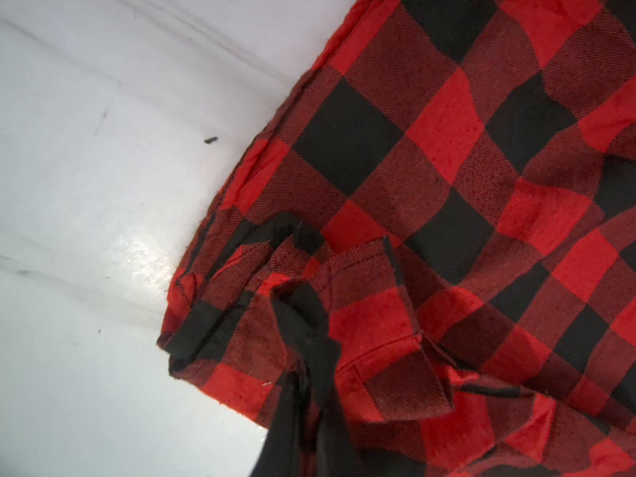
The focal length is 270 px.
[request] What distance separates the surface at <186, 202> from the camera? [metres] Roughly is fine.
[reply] 0.14 metres.
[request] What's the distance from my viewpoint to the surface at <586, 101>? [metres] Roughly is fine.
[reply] 0.16 metres.
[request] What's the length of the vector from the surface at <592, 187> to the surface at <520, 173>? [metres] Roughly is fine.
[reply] 0.05 metres.
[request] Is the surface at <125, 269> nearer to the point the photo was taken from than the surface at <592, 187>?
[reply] Yes.
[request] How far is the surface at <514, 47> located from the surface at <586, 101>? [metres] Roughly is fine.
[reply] 0.06 metres.
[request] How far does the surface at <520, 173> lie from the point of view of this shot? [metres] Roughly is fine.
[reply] 0.16 metres.
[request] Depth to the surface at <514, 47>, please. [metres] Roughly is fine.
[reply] 0.15 metres.
